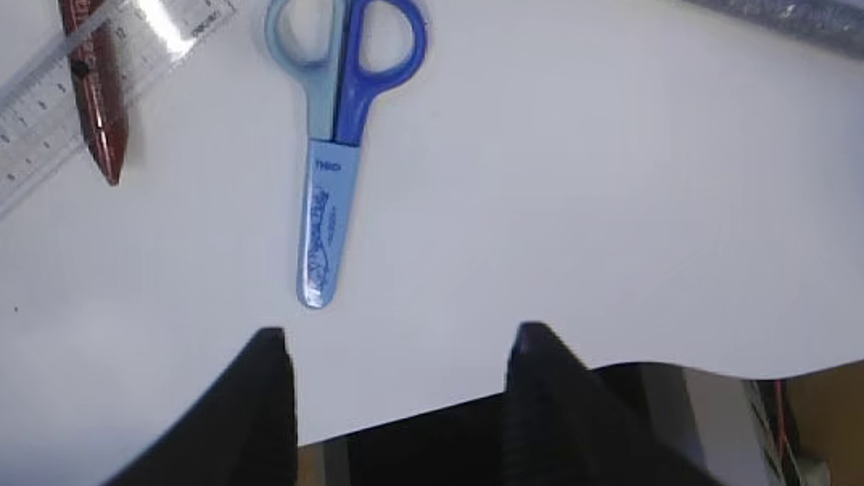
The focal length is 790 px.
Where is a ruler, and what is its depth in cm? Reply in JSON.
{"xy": [168, 7], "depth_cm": 25.3}
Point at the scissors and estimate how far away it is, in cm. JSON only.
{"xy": [340, 87], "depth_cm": 26.5}
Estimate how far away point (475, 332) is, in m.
0.302
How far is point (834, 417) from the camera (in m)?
0.951
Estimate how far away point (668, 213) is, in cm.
27.4
